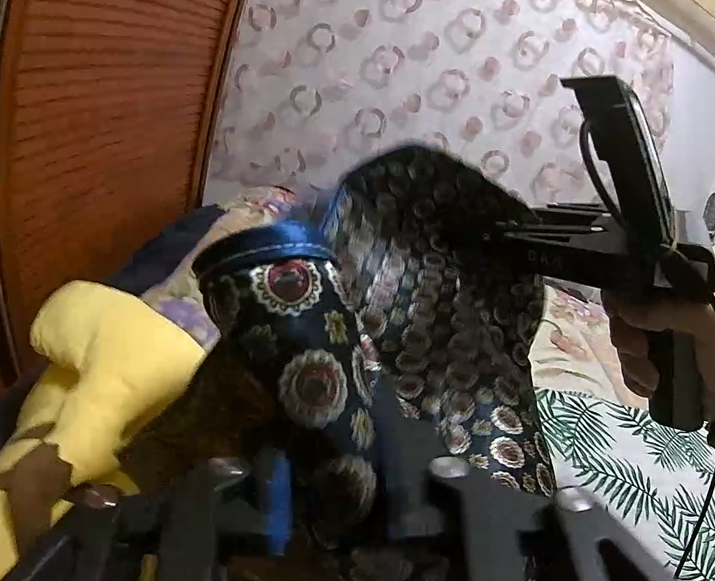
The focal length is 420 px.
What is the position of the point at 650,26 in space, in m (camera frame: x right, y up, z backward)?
(1.536, 1.350, -1.435)

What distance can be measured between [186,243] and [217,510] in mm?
886

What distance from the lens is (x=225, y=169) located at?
2.006 metres

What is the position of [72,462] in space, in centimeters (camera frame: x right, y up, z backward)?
(-19.5, -12.0, -22.3)

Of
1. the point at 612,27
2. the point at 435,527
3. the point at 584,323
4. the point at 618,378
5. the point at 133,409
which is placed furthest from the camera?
the point at 612,27

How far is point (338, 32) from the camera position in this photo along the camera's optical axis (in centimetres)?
168.2

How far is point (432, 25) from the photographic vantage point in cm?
163.7

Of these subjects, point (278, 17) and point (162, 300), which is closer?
point (162, 300)

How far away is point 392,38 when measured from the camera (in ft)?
5.519

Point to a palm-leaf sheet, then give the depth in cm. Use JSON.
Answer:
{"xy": [655, 481], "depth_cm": 28.3}

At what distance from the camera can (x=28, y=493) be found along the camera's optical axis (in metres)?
0.186

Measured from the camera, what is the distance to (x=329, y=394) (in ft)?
0.295

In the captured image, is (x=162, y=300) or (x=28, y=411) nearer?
(x=28, y=411)

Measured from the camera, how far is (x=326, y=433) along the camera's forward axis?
89 millimetres

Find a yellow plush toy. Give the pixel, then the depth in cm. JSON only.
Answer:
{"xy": [99, 373], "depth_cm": 28.6}

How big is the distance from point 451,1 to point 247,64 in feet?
3.364

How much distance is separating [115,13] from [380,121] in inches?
59.24

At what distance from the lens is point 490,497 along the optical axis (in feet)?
0.231

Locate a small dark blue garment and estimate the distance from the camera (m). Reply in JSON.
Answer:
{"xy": [323, 366], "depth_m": 0.091}

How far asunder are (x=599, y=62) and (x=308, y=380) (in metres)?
2.247
